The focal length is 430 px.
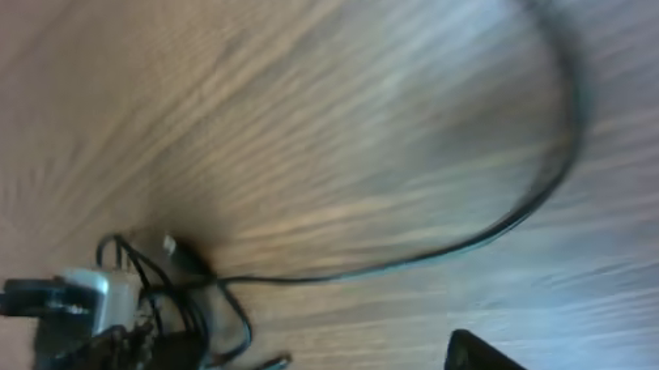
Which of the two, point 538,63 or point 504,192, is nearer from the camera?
point 538,63

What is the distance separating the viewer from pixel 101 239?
0.374m

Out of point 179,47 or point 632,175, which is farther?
point 179,47

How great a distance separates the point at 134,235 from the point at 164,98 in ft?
0.427

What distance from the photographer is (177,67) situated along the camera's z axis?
0.288 meters

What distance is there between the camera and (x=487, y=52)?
0.710ft

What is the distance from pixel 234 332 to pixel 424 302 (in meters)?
0.163

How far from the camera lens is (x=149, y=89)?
0.302 metres

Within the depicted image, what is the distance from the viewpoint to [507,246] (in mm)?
240

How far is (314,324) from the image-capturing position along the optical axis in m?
0.307

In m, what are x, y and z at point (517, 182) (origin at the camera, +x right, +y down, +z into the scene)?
(0.097, -0.001, 0.228)

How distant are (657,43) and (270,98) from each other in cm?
19.3

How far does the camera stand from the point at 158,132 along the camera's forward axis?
1.019 ft

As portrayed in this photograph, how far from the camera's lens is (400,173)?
0.250 metres

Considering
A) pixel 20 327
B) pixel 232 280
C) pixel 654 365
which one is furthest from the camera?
pixel 20 327

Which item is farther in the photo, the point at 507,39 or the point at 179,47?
the point at 179,47

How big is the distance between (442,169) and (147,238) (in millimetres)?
249

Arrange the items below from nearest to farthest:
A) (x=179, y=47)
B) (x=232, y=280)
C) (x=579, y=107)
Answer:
(x=579, y=107), (x=179, y=47), (x=232, y=280)

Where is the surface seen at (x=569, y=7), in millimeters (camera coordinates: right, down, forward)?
(107, -80, 199)

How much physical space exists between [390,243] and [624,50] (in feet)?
0.491

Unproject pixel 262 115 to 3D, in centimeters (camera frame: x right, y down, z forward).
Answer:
(-4.4, -4.5, 27.3)

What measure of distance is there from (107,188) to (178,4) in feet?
0.562

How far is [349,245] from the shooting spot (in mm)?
277
